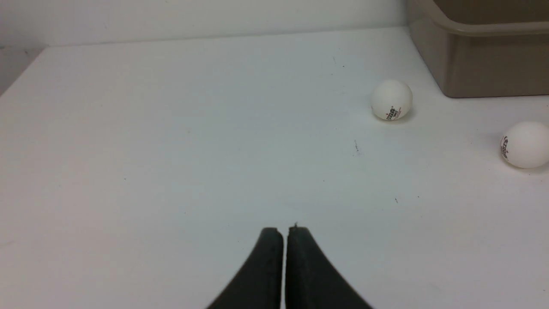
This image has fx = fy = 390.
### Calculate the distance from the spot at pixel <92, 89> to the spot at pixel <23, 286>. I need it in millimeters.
261 mm

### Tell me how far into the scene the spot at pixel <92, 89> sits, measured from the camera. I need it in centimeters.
46.0 cm

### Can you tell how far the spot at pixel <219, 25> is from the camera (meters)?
0.542 m

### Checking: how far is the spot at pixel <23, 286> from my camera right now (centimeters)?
26.7 cm

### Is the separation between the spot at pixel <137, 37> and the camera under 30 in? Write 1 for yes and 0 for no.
1

